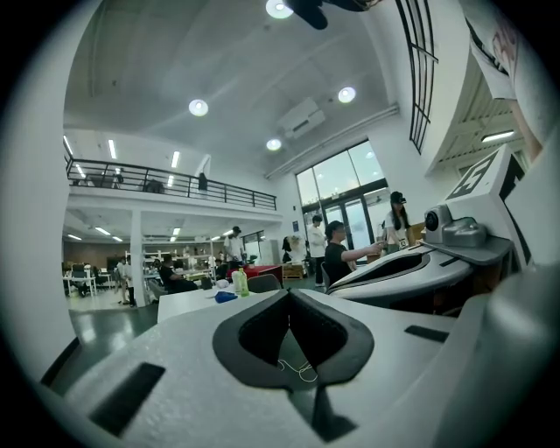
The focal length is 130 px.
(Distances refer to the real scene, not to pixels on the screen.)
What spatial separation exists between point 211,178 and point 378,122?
21.022 ft

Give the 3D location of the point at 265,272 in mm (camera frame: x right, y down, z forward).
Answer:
(-332, 861, 2242)

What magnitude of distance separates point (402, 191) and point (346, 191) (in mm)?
1852

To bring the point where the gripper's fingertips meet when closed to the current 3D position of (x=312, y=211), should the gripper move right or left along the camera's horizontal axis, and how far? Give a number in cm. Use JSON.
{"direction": "right", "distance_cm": 116.6}

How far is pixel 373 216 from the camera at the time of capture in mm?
3959

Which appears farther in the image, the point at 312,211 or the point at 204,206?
the point at 312,211

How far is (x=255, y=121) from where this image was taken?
13.126ft

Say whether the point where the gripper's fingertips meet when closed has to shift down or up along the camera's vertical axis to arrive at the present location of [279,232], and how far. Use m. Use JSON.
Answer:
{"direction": "down", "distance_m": 0.339}

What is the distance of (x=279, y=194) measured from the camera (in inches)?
245.45

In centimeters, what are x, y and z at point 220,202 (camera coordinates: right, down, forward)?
(-200.9, -67.8, 392.4)

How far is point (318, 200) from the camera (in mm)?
5220

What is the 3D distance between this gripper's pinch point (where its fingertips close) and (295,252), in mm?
5399

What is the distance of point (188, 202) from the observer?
3.181 m

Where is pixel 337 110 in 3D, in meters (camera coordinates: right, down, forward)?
(1.909, -4.102, 3.723)

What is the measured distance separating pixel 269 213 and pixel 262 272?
3580 millimetres

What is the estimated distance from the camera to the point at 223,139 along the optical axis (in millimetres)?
4313

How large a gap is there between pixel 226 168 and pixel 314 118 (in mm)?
3841

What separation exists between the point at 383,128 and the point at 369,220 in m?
3.286

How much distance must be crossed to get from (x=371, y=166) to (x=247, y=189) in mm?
4705

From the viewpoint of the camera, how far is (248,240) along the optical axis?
775.2 cm

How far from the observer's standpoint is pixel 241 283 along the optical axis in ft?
2.910

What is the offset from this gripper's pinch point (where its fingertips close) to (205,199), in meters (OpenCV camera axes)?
(-2.370, -0.770, 3.461)

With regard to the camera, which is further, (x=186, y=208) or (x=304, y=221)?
(x=304, y=221)

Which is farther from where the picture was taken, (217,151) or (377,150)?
(217,151)

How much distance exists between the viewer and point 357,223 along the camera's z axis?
4.271 meters
